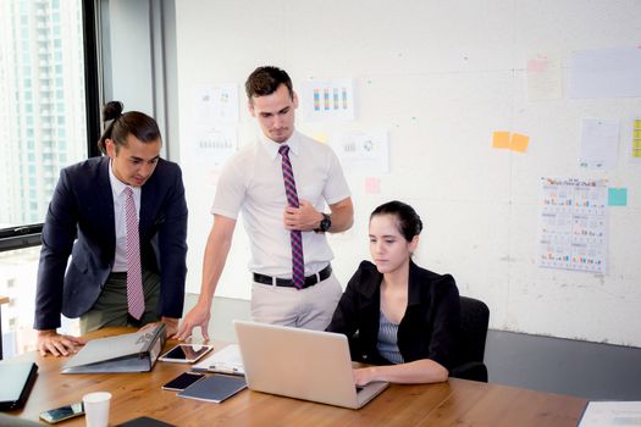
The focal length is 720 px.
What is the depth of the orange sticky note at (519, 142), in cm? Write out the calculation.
Edge pixels: (519, 133), (519, 152)
Real size ~ 8.7 cm
Apparent size = 152 - 133 = 19 px
Distance from the camera = focal length * real size / apparent size = 720 * 8.7 / 19 = 329.7 cm
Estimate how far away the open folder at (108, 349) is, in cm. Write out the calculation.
Edge pixels: (61, 370), (163, 345)
Real size ~ 32.4 cm
Apparent size = sqrt((163 - 61)**2 + (370 - 345)**2) = 105 px
Distance from the camera = focal length * real size / apparent size = 720 * 32.4 / 105 = 222.2 cm
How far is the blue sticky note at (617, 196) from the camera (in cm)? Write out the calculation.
Edge pixels: (607, 196), (628, 196)
Real size ~ 8.8 cm
Apparent size = 628 - 607 = 21 px
Distance from the camera = focal length * real size / apparent size = 720 * 8.8 / 21 = 301.7 cm
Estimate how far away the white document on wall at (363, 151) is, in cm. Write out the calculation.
Edge pixels: (330, 144), (389, 144)
Real size ~ 30.0 cm
Apparent size = 389 - 330 = 59 px
Distance from the camera = focal length * real size / apparent size = 720 * 30.0 / 59 = 366.1 cm
